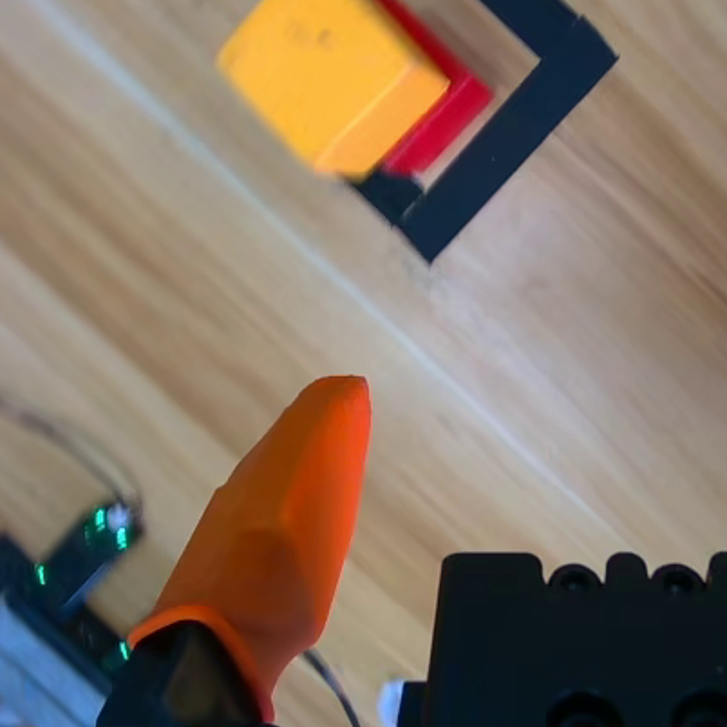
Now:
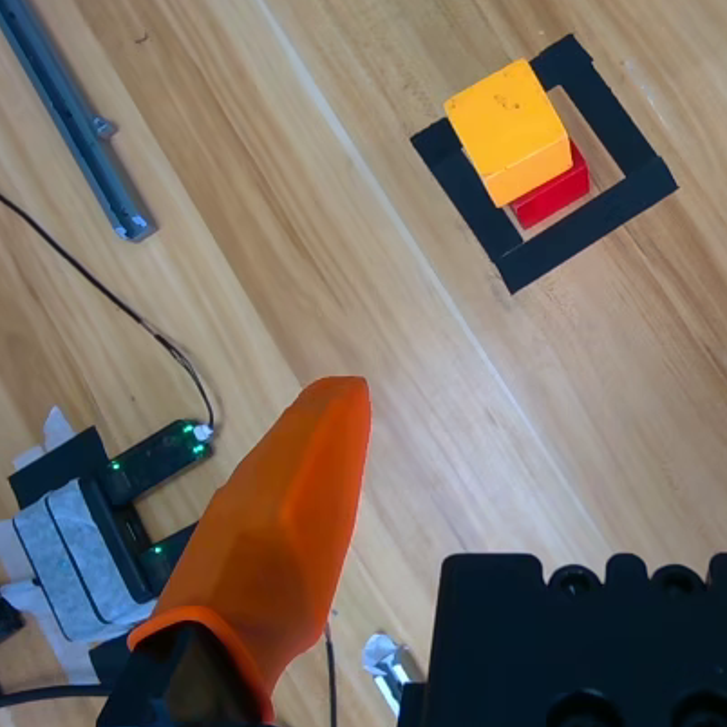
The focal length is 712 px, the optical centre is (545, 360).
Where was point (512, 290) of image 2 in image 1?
[429, 258]
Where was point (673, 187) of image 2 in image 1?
[611, 58]
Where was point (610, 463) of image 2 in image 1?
[607, 449]
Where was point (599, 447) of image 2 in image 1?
[589, 432]
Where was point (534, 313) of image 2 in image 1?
[464, 282]
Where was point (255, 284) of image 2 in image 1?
[113, 325]
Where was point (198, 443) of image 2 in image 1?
[118, 528]
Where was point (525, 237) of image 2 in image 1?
[425, 184]
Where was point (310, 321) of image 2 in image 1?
[193, 355]
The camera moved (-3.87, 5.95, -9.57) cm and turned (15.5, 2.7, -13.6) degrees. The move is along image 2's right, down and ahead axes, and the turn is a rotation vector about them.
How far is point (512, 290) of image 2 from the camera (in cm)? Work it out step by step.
Same point in image 1: (429, 258)
Lens distortion: small
Without the rotation = (429, 258) rotated by (-15.5, -2.7, 13.6) degrees = (400, 421)
Parallax in y = 421 - 290 = 131 px
Pixels from centre = 421 - 360 = 61 px
Depth = (focal length * move down - pixels from centre * move ahead) / parallax = (712 * 5.95 - 61 * (-9.57)) / 131 = (4236.4 - (-583.77)) / 131 = 4820.17 / 131 = 36.8 cm
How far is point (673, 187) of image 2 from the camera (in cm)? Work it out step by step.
Same point in image 1: (611, 58)
Lens distortion: small
Without the rotation = (611, 58) rotated by (-15.5, -2.7, 13.6) degrees = (616, 284)
Parallax in y = 284 - 187 = 97 px
Pixels from centre = 284 - 360 = -76 px
Depth = (focal length * move down - pixels from centre * move ahead) / parallax = (712 * 5.95 - (-76) * (-9.57)) / 97 = (4236.4 - 727.32) / 97 = 3509.08 / 97 = 36.2 cm
